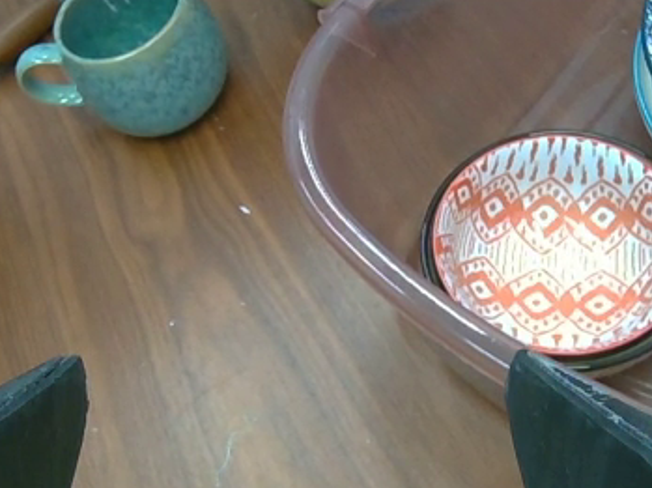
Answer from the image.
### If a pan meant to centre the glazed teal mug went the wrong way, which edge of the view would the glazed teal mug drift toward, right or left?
Left.

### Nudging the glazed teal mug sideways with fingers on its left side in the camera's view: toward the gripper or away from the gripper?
Toward the gripper.

